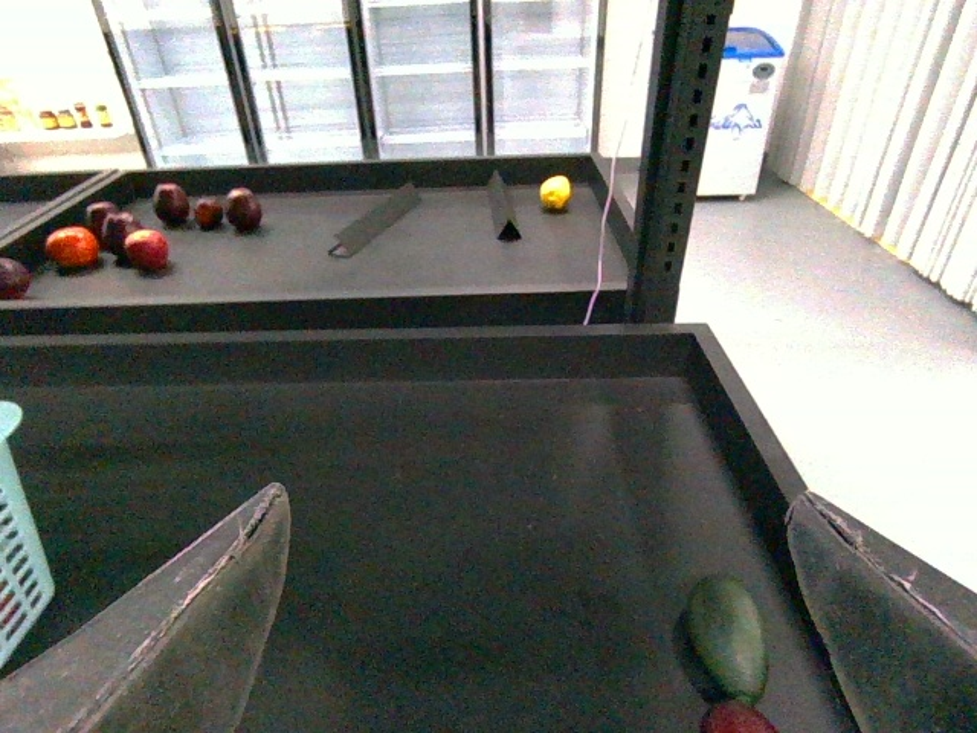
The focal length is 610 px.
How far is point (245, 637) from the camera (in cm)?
8.4
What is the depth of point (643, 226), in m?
0.772
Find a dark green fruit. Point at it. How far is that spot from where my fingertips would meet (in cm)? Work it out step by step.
Where the fingertips would meet: at (536, 510), depth ≈ 10.0 cm
Dark green fruit: at (727, 639), depth ≈ 45.7 cm
Forward = object depth - fingertip depth = 45.7 - 10.0 = 35.7 cm
Right of the fingertips ≈ 17.3 cm
Down from the fingertips ≈ 17.8 cm
Distance = √(forward² + right² + down²) = √(35.7² + 17.3² + 17.8²) = 43.5 cm
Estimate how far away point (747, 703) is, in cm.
43.7
